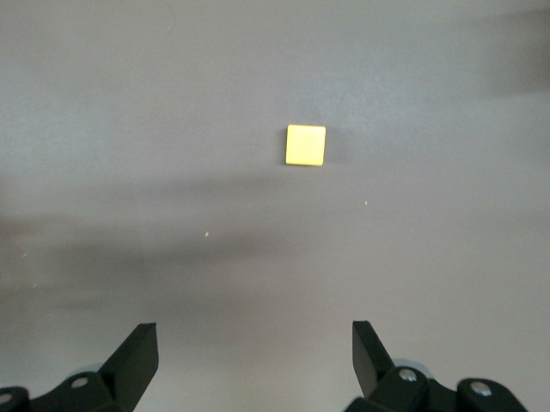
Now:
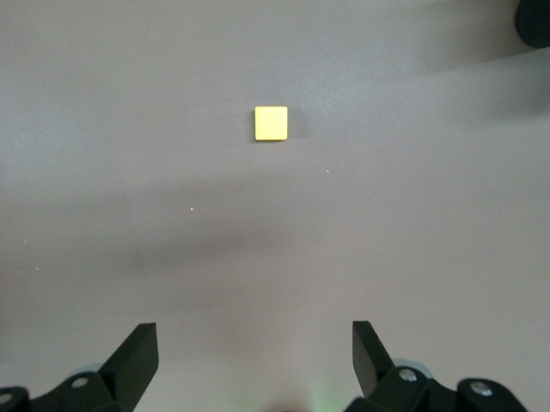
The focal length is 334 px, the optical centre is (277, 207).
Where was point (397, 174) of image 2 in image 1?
[447, 211]
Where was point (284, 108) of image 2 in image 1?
[322, 129]
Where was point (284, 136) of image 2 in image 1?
[320, 162]
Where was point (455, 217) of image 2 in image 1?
[513, 265]
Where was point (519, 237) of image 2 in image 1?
out of view
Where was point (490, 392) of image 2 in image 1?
on the gripper
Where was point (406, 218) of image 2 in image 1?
[453, 262]
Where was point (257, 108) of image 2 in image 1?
[290, 127]
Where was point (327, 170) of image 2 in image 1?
[366, 201]
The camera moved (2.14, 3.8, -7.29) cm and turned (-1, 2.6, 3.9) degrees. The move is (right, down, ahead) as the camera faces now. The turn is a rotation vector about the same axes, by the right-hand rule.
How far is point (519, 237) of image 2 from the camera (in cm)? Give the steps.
Match in image 1: out of view, so can't triangulate
Estimated depth ≈ 59.4 cm
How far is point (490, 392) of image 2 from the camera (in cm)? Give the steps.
Match in image 1: it moves with the camera, so can't triangulate
Estimated depth ≈ 9.2 cm
